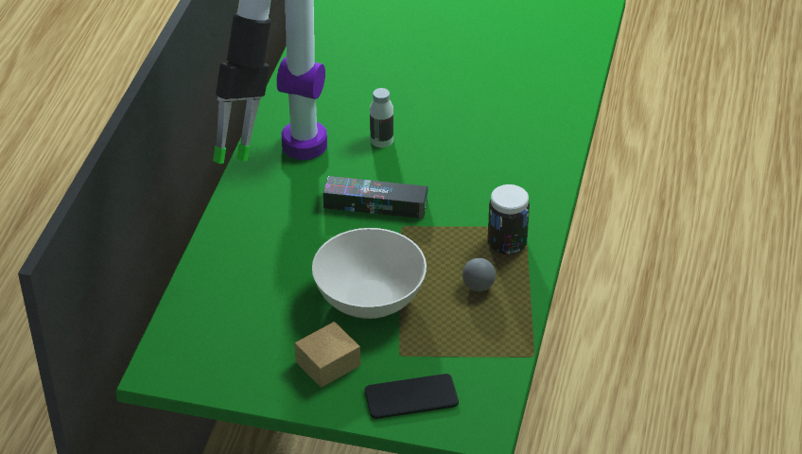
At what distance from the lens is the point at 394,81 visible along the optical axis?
128.30 inches

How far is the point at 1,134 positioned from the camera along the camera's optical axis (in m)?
4.410

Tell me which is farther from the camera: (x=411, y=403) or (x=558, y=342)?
(x=558, y=342)

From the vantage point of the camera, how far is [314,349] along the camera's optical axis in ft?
8.743

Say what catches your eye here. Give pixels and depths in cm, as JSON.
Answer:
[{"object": "jar", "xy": [508, 219], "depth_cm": 283.2}, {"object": "phone", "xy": [411, 395], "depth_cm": 264.2}]

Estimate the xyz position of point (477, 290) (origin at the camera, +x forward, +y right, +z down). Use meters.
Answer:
(2.807, 0.128, 0.108)

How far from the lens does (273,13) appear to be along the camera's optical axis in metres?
3.604

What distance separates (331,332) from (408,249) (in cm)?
22.4

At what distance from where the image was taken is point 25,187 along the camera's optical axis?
4.252 m

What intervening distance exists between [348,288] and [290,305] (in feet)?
0.337

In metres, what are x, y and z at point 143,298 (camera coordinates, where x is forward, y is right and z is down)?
(3.048, -0.471, 0.131)

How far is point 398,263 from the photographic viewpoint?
2838 mm

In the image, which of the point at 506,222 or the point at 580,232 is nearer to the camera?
the point at 506,222

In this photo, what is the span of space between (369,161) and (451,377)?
565mm

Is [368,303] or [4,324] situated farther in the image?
[4,324]

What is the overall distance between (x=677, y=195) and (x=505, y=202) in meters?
1.493

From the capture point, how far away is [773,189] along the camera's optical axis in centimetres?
424.0

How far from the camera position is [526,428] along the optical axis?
365.2 centimetres
